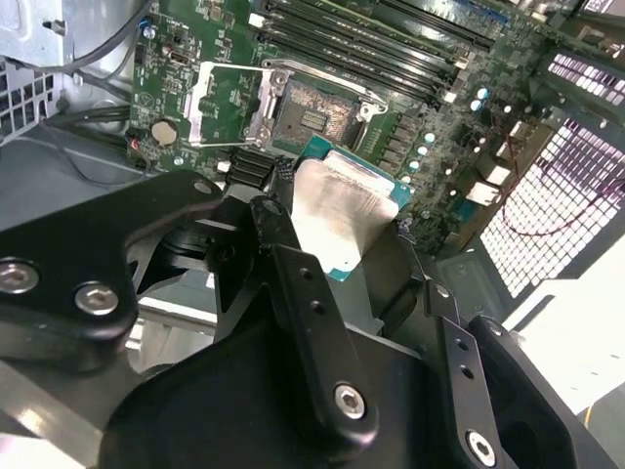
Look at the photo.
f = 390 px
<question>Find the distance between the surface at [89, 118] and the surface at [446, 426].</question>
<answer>0.357 metres</answer>
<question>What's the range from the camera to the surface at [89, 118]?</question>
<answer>0.324 metres</answer>
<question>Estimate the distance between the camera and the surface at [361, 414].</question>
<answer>0.062 metres</answer>
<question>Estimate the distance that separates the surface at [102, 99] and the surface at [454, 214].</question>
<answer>0.326 metres</answer>
